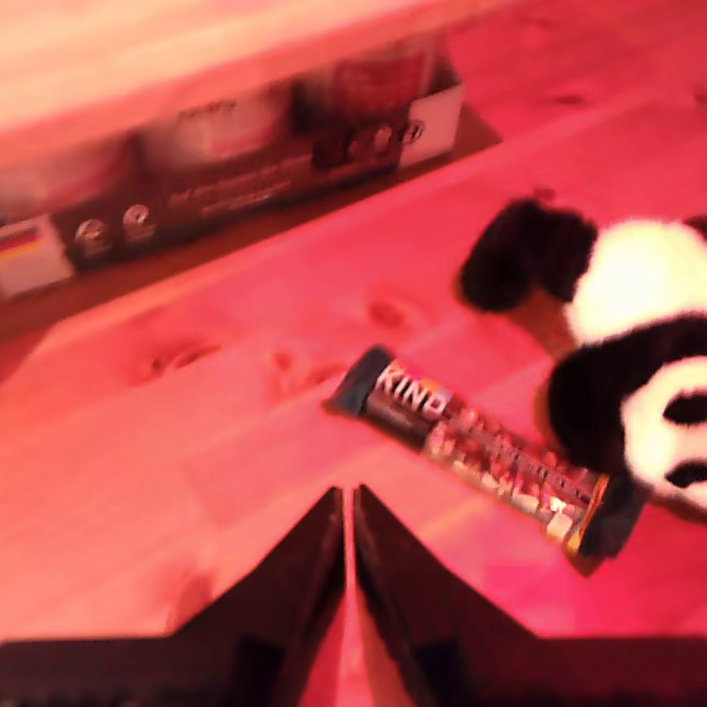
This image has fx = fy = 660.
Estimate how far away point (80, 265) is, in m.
0.402
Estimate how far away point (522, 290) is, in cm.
39.1
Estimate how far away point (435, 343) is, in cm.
38.8
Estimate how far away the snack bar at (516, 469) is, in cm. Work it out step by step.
Physical size ~ 15.9 cm
Endpoints: (354, 366), (627, 540)
Apparent size = sqrt((627 - 354)**2 + (540 - 366)**2) = 324 px
Distance = focal length * physical size / apparent size = 660 * 15.9 / 324 = 32.4 cm
